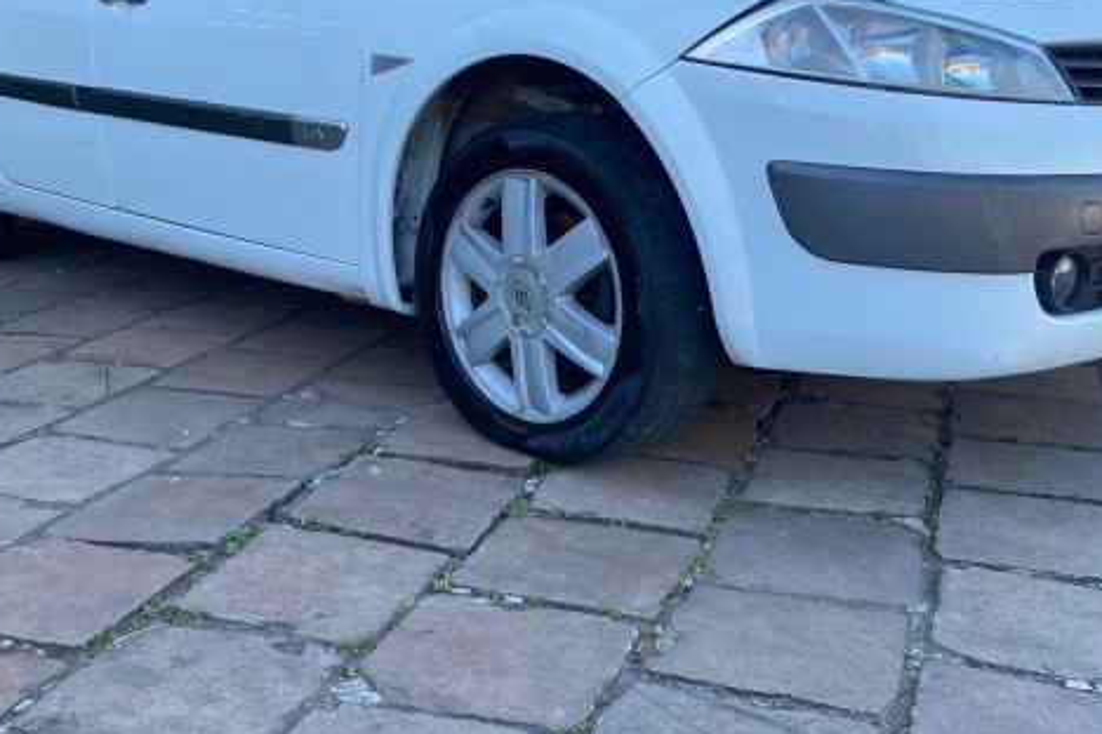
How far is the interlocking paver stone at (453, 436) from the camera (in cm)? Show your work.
Edges: (381, 440), (534, 462)
Real size: about 34.5 cm
Apparent size = sqrt((534 - 381)^2 + (462 - 440)^2) = 155 px
Focal length: about 1500 px
Distance = focal length * real size / apparent size = 1500 * 34.5 / 155 = 333.9 cm
